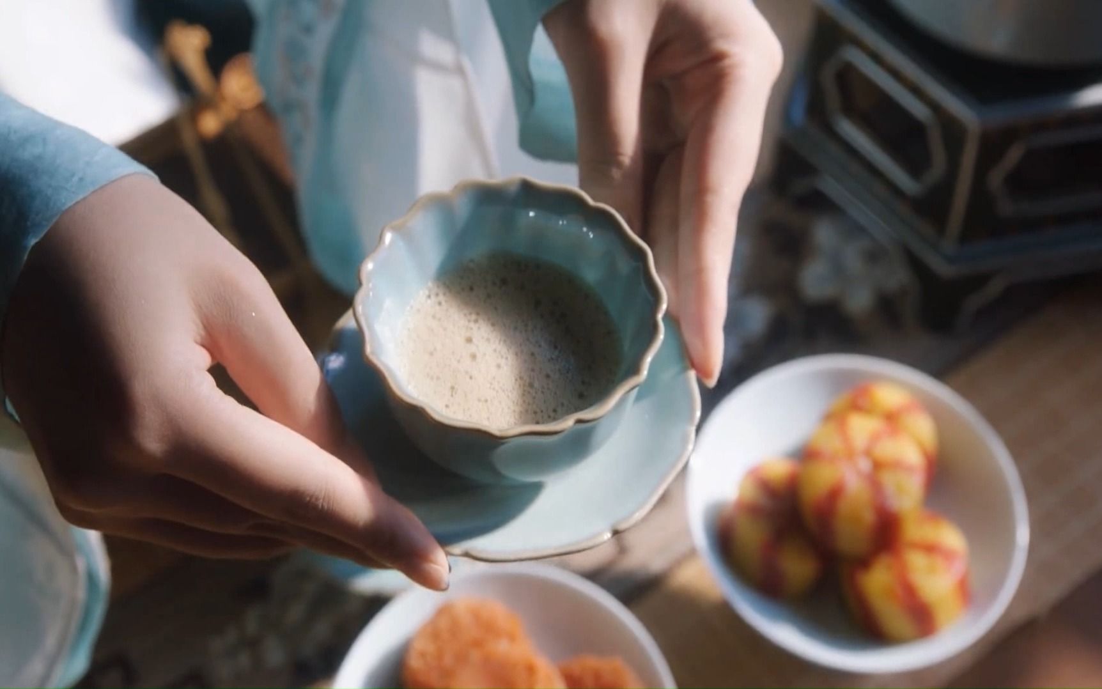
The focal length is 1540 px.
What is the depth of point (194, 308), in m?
0.410
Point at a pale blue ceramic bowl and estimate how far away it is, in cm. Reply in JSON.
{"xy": [523, 235], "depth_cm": 45.7}
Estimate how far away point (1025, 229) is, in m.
0.672
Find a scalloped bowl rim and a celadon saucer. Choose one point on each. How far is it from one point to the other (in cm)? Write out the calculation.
Scalloped bowl rim: pixel (526, 428), depth ≈ 39.9 cm
Celadon saucer: pixel (541, 503), depth ≈ 43.6 cm
Gap in the image plane ≈ 2.4 cm
Depth gap = 43.6 - 39.9 = 3.7 cm
Distance = sqrt(gap in the image plane^2 + depth gap^2) = sqrt(2.4^2 + 3.7^2) = 4.4 cm
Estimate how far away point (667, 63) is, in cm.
49.8
